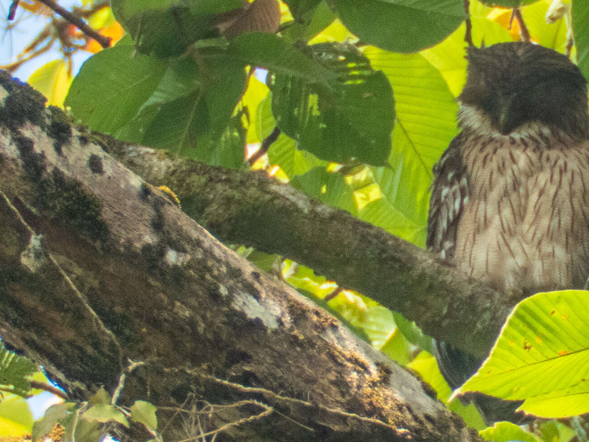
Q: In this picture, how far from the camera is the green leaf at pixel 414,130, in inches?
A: Around 58.0 inches
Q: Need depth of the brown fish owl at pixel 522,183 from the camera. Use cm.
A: Around 166.6 centimeters
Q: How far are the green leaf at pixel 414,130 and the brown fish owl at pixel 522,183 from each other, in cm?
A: Around 26.2 centimeters
